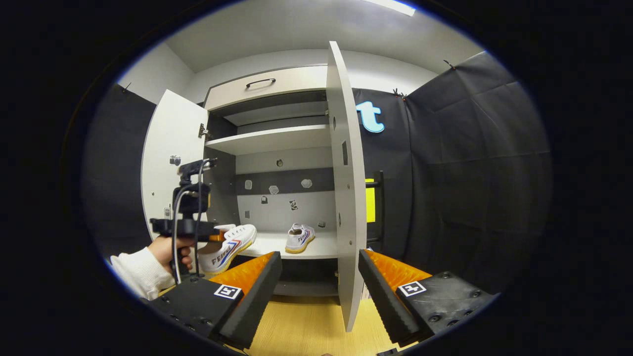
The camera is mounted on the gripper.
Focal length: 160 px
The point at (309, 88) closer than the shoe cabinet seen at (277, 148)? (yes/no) yes
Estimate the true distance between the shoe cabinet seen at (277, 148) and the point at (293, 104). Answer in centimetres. 23.8 centimetres
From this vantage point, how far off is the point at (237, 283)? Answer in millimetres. 77 millimetres
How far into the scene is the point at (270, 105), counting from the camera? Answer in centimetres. 55.1 centimetres
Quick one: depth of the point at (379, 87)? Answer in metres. 1.078 metres
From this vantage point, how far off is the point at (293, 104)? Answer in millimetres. 566 millimetres
